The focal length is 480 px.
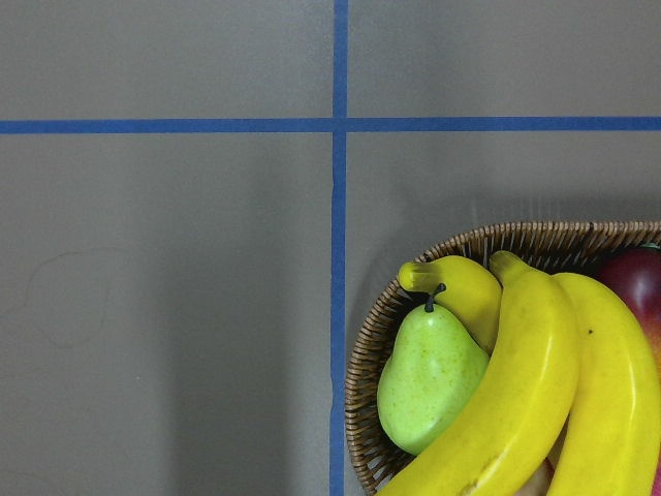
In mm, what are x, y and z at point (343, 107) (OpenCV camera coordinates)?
(9, -100, 345)

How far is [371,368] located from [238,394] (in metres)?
0.103

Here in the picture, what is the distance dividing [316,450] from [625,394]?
20.5 cm

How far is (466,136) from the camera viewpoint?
34.1 cm

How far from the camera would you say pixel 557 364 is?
23.2 centimetres

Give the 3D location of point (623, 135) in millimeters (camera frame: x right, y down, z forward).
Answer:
(207, -78, 337)

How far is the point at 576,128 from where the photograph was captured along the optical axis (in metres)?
0.338

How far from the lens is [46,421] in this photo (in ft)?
1.154

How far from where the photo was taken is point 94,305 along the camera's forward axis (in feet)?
1.151

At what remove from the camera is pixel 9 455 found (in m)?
0.353

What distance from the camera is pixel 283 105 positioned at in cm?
34.7

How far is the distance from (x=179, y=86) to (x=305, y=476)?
0.299 metres

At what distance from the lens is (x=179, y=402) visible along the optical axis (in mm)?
348

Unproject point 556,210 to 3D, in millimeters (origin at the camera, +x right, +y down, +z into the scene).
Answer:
(160, -26, 338)

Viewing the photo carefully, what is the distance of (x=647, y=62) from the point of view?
0.336 m

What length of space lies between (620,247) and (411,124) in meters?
0.160

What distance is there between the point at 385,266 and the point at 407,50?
15.6cm

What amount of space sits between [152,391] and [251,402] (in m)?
0.073
